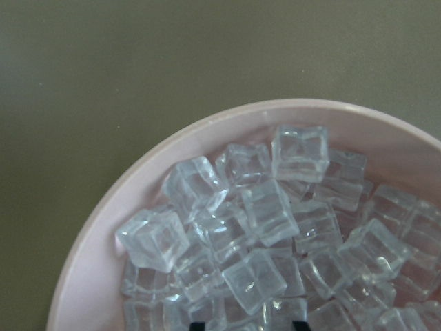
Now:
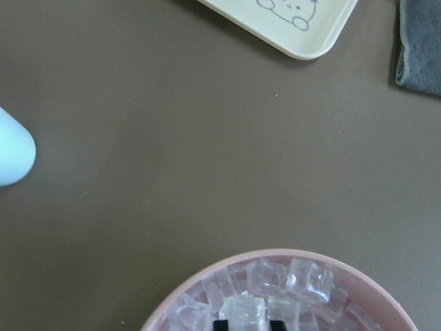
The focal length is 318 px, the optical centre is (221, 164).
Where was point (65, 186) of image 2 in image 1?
[15, 79]
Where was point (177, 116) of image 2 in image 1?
out of view
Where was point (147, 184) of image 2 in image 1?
[115, 72]
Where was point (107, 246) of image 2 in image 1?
[68, 147]
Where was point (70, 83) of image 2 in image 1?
out of view
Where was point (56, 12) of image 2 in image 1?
out of view
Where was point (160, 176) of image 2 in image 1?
[131, 62]
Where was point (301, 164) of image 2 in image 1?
[306, 38]
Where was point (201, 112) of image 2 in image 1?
out of view
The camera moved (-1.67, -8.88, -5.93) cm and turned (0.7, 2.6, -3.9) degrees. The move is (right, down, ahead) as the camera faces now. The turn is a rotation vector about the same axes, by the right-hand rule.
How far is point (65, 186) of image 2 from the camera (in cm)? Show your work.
In image 1: (15, 79)
Lens distortion: small
Corrected for the turn = (15, 79) rotated by (-0.7, -2.6, 3.9) degrees = (1, 66)
Shift in y = 66 − 186 = -120 px
Pixels from centre = 66 − 164 = -98 px
Depth = (focal length × move down − pixels from centre × move ahead) ÷ shift = (318 × (-8.88) − (-98) × (-5.93)) ÷ (-120) = (-2823.84 − 581.14) ÷ (-120) = -3404.98 ÷ (-120) = 28.4 cm
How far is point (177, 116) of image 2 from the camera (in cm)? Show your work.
In image 1: out of view, so can't triangulate
Depth by eye ≈ 30.2 cm
